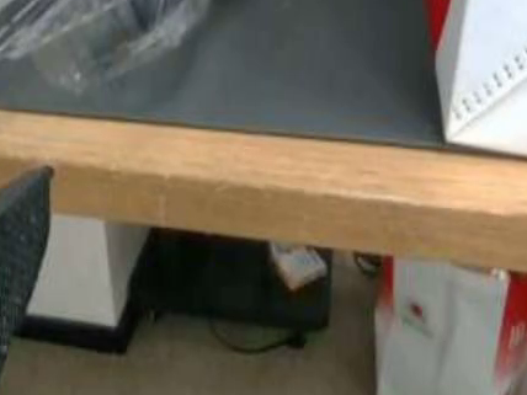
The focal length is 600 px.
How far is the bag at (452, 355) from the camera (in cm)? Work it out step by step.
Actual size ≈ 25.6 cm
Opposite edges: (377, 343), (522, 367)
Size in pixels = √((522 − 377)² + (367 − 343)²) = 147 px
Depth = focal length × actual size ÷ size in pixels = 600 × 25.6 ÷ 147 = 104.5 cm
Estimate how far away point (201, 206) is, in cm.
27.2
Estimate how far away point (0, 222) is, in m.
0.10
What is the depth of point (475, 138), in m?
0.28
